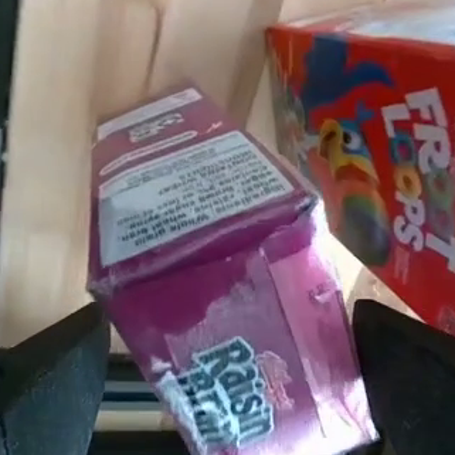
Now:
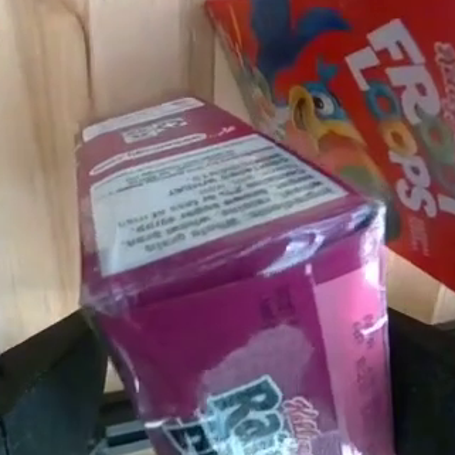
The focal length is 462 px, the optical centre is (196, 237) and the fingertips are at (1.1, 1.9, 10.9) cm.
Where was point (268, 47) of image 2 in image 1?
[315, 83]
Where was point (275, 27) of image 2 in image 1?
[327, 68]
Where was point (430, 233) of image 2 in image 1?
[412, 264]
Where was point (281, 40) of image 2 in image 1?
[329, 80]
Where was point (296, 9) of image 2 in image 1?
[351, 58]
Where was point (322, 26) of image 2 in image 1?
[369, 77]
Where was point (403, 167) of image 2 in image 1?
[404, 206]
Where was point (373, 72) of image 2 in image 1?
[402, 124]
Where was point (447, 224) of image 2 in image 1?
[428, 259]
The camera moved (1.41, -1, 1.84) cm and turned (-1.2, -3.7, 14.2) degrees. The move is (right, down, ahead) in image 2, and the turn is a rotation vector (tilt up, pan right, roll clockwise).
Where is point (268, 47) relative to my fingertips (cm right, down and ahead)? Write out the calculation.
Same point in image 1: (315, 83)
Lens distortion: small
With the camera's turn undone = (315, 83) rotated by (1.2, 3.7, -14.2) degrees = (304, 41)
Shift in x = 304 - 268 = 36 px
Pixels from centre = 304 - 196 = 108 px
Depth = (focal length * move right - pixels from centre * move ahead) / shift = (462 * 1.41 - 108 * 1.84) / 36 = (651.42 - 198.72) / 36 = 452.7 / 36 = 12.6 cm
Right of the camera = (x - centre x) * depth / focal length = (268 - 196) * 12.6 / 462 = 2.0 cm
Down from the camera = (y - centre y) * depth / focal length = (47 - 237) * 12.6 / 462 = -5.2 cm
From the fingertips = (right, down, depth) - fingertips = (2.0, -5.2, 12.6) - (1.1, 1.9, 10.9) = (0.9, -7.1, 1.7) cm
Between the fingers? no
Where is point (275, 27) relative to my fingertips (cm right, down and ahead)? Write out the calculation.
Same point in image 1: (327, 68)
Lens distortion: small
With the camera's turn undone = (327, 68) rotated by (1.2, 3.7, -14.2) degrees = (313, 22)
Shift in x = 313 - 275 = 38 px
Pixels from centre = 313 - 196 = 117 px
Depth = (focal length * move right - pixels from centre * move ahead) / shift = (462 * 1.41 - 117 * 1.84) / 38 = (651.42 - 215.28) / 38 = 436.14 / 38 = 11.5 cm
Right of the camera = (x - centre x) * depth / focal length = (275 - 196) * 11.5 / 462 = 2.0 cm
Down from the camera = (y - centre y) * depth / focal length = (27 - 237) * 11.5 / 462 = -5.2 cm
From the fingertips = (right, down, depth) - fingertips = (2.0, -5.2, 11.5) - (1.1, 1.9, 10.9) = (0.9, -7.1, 0.6) cm
Between the fingers? no
